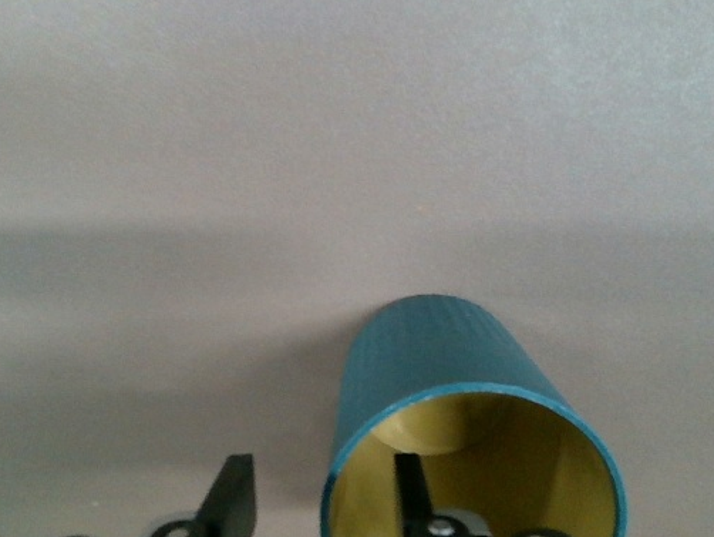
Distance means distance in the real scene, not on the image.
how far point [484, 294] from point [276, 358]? 0.091 metres
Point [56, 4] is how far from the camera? 0.203 metres
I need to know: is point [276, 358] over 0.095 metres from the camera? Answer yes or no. yes
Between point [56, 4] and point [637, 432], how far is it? 0.292 metres
